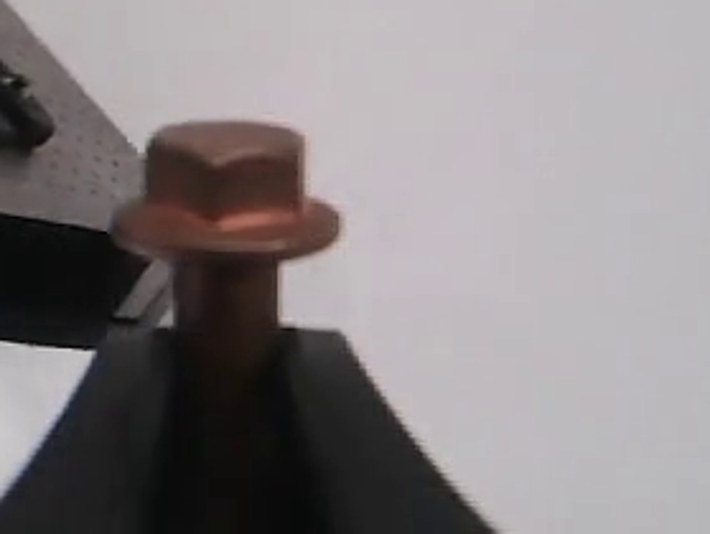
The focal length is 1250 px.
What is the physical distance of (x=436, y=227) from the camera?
3.005 feet

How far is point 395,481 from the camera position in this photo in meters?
0.091

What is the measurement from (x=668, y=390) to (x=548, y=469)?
0.095 m

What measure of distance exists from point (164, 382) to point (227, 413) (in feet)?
0.034

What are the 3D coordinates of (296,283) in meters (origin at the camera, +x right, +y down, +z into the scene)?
(-0.045, 0.013, 0.972)

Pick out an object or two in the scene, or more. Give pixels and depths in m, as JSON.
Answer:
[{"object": "copper bolt", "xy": [227, 204], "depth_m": 0.109}]

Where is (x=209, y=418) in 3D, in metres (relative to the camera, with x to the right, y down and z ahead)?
(-0.013, 0.013, 0.113)

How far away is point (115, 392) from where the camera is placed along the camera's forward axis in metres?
0.101

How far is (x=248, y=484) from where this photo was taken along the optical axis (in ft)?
0.375

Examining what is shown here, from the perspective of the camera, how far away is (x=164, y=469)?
3.88 inches

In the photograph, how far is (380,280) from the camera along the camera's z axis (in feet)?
3.072

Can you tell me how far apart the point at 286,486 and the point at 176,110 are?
0.950 metres

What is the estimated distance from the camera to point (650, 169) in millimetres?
846

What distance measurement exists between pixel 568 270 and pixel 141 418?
0.788 meters

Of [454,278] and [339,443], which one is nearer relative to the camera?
[339,443]

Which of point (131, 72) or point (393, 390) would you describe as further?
point (131, 72)

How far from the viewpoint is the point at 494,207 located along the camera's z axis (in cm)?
89.6

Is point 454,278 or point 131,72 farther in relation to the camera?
point 131,72
